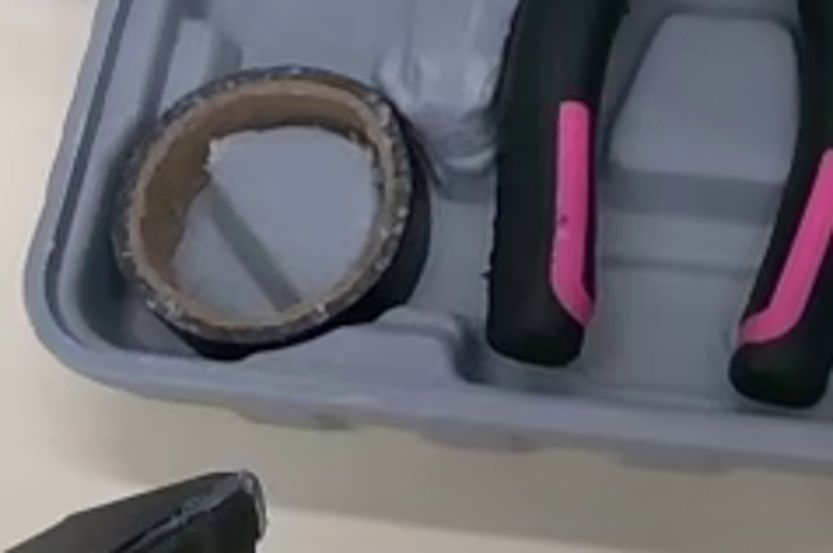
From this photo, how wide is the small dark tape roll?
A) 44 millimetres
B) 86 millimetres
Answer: A)
